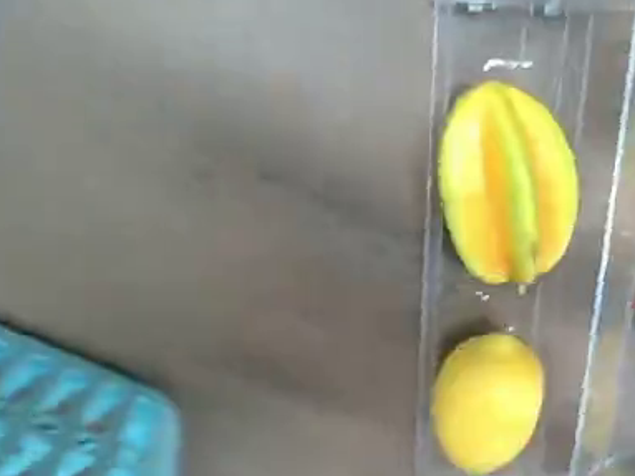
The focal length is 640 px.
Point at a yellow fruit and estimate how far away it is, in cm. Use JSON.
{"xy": [489, 382], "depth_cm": 35.4}
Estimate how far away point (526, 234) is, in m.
0.310
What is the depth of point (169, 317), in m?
0.361
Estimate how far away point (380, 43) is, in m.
0.329
